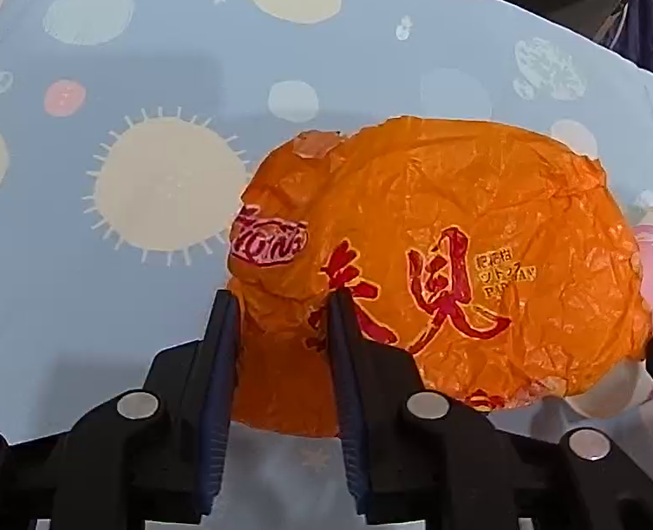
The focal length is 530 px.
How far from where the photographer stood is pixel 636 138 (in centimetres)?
27.6

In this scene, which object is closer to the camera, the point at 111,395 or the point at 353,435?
the point at 353,435

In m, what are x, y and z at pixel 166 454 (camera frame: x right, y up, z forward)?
(-0.024, -0.030, 0.076)

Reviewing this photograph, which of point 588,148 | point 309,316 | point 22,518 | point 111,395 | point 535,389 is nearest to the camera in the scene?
point 22,518

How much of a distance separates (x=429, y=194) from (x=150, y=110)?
5.53 inches

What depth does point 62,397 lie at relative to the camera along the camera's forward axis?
165 millimetres

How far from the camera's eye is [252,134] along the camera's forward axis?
0.733 ft

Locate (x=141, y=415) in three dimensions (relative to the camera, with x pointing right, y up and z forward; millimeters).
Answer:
(-28, -25, 78)

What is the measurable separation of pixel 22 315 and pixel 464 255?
15.1 cm

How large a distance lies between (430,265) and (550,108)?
189 mm

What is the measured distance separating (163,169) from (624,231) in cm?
17.4

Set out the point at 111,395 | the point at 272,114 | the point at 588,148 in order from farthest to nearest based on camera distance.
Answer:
the point at 588,148
the point at 272,114
the point at 111,395

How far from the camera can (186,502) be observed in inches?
2.83

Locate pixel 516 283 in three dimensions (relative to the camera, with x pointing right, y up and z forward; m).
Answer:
(0.053, -0.007, 0.144)

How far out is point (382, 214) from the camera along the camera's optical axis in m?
0.129

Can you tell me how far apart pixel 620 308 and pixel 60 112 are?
229mm

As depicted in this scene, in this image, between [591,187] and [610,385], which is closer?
[591,187]

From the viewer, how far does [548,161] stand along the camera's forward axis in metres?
0.147

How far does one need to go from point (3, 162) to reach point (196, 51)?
105 mm

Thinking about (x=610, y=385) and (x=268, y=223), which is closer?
(x=268, y=223)

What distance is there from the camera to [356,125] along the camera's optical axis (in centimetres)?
23.7

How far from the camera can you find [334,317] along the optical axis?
11.4cm

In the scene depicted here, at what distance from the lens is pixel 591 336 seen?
146 millimetres
